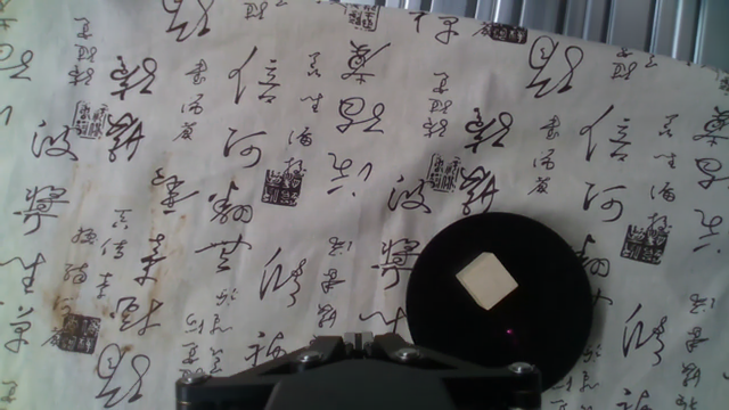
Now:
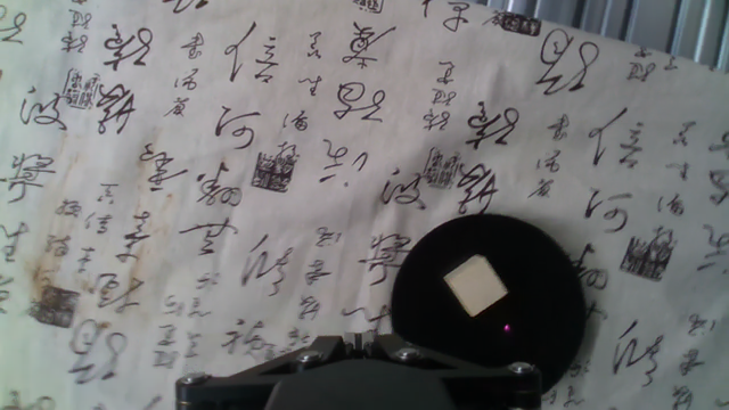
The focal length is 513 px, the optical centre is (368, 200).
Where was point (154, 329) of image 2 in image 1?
[177, 348]
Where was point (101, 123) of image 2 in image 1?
[112, 151]
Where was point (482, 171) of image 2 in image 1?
[482, 173]
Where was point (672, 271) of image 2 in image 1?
[670, 254]
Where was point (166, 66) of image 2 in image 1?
[172, 93]
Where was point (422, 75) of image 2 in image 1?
[418, 87]
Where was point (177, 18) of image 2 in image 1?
[180, 47]
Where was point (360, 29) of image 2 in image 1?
[357, 46]
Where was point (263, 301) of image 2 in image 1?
[282, 312]
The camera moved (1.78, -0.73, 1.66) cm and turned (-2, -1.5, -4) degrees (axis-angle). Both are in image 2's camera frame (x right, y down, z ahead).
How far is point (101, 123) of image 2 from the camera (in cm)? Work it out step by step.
In image 1: (112, 151)
Lens distortion: small
With the camera's turn undone = (112, 151) rotated by (2, 1.5, 4) degrees = (132, 116)
Shift in x = 132 - 101 = 31 px
Pixels from centre = 132 - 368 = -236 px
Depth = (focal length * move right - pixels from centre * move ahead) / shift = (513 * 1.78 - (-236) * 1.66) / 31 = (913.14 - (-391.76)) / 31 = 1304.9 / 31 = 42.1 cm
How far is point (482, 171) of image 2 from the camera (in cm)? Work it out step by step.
In image 1: (482, 173)
Lens distortion: small
With the camera's turn undone = (482, 173) rotated by (2, 1.5, 4) degrees = (499, 163)
Shift in x = 499 - 482 = 17 px
Pixels from centre = 499 - 368 = 131 px
Depth = (focal length * move right - pixels from centre * move ahead) / shift = (513 * 1.78 - 131 * 1.66) / 17 = (913.14 - 217.46) / 17 = 695.68 / 17 = 40.9 cm
